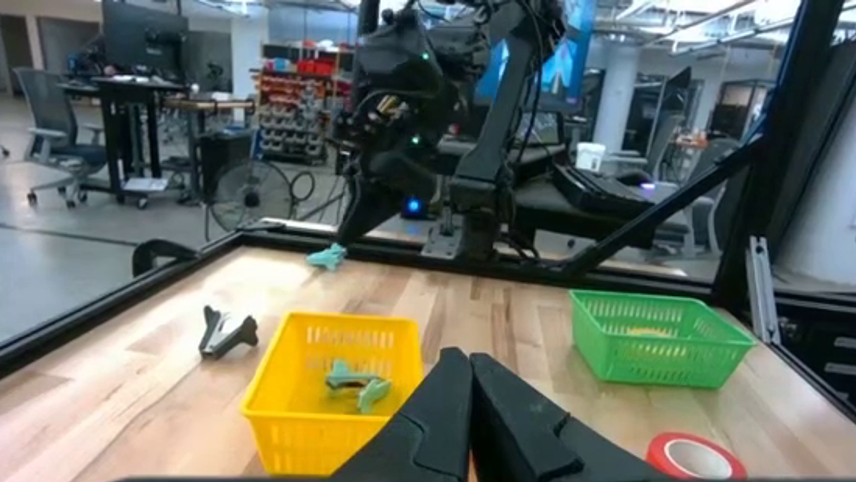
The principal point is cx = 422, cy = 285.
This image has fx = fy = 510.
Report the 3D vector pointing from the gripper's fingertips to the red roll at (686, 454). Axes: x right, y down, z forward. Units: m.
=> (0.186, 0.106, 0.262)
